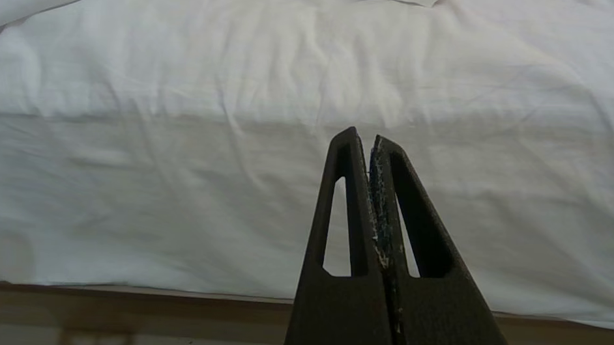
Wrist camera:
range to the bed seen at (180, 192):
381 millimetres
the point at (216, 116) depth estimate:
337 millimetres
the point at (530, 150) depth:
302 millimetres
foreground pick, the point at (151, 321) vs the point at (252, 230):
the point at (252, 230)
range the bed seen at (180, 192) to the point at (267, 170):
88 millimetres
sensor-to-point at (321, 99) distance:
321 millimetres
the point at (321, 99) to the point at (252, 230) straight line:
143 millimetres
